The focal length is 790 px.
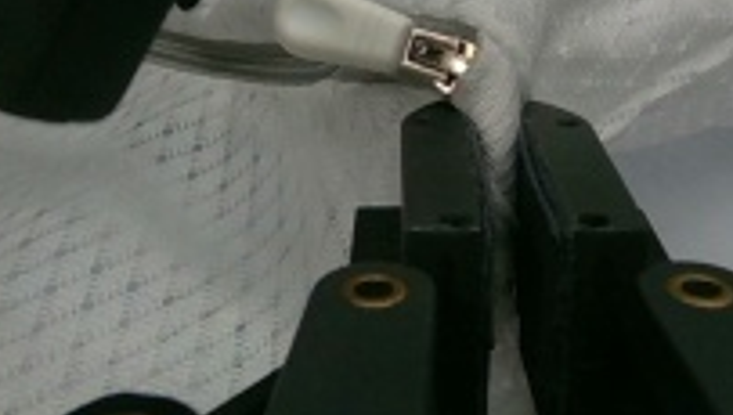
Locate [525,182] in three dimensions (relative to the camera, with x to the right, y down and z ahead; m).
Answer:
(0.019, -0.003, 0.091)

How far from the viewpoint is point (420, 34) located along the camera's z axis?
0.103 meters

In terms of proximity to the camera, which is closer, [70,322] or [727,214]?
[70,322]

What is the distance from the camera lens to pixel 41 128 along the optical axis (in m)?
0.187

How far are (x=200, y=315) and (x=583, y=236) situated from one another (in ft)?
0.354

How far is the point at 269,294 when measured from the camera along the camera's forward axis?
16.7cm

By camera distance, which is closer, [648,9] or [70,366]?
[648,9]

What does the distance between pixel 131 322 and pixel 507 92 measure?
3.85 inches

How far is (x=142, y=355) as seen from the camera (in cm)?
16.1

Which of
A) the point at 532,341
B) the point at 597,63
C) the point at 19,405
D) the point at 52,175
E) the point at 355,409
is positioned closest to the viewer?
the point at 355,409

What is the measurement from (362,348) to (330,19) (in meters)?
0.054

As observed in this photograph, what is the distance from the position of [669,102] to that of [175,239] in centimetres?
10.7

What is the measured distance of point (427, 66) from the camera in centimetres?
10.4

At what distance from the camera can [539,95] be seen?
0.129 meters

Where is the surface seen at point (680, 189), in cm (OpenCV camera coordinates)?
(8.1, -0.5, 19.9)

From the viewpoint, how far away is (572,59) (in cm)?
13.1

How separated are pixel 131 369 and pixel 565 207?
0.107 meters

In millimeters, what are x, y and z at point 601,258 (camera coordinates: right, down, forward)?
(22, 5, 75)

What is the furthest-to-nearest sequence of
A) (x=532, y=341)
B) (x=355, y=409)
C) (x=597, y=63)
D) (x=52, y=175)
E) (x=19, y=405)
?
1. (x=52, y=175)
2. (x=19, y=405)
3. (x=597, y=63)
4. (x=532, y=341)
5. (x=355, y=409)

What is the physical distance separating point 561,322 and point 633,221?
0.040 ft

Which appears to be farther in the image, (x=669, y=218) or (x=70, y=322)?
(x=669, y=218)

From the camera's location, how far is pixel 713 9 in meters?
0.143

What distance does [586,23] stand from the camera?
13.2cm
